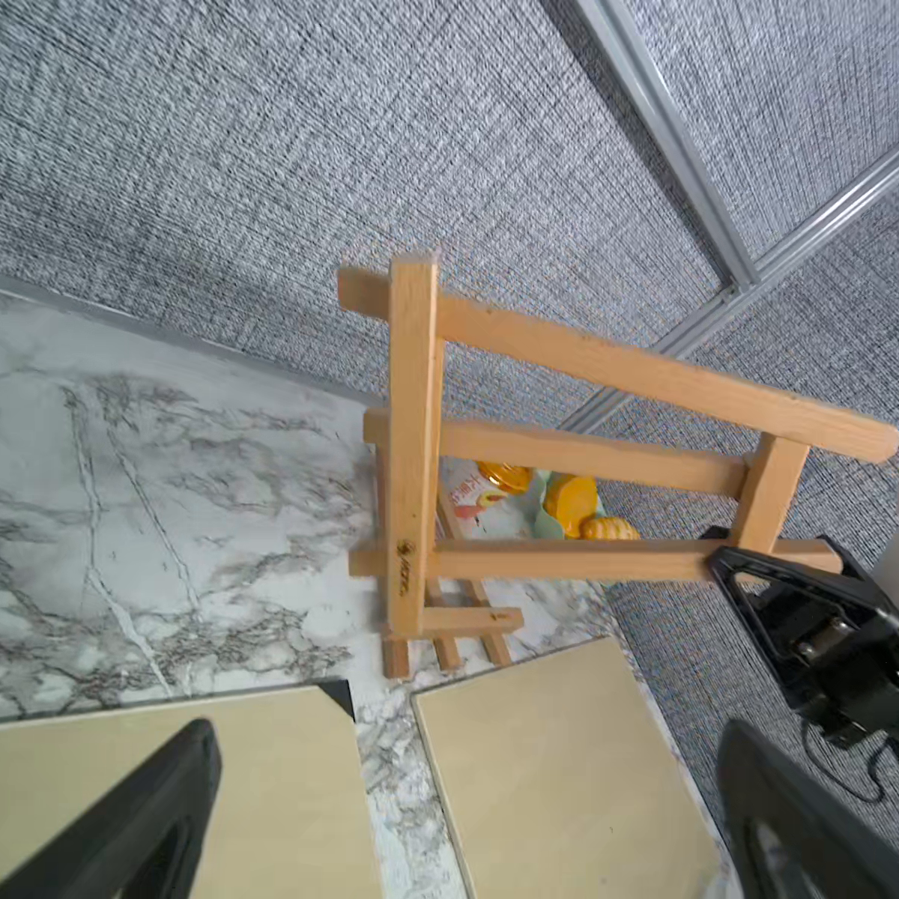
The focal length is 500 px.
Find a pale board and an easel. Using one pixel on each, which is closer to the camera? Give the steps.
Pale board: pixel (574, 816), depth ≈ 53.9 cm
Easel: pixel (429, 316), depth ≈ 19.2 cm
Comparison: 19.2 < 53.9
Closer: easel
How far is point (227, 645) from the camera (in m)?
0.39
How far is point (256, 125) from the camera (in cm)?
44.1
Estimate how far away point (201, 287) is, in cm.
52.7
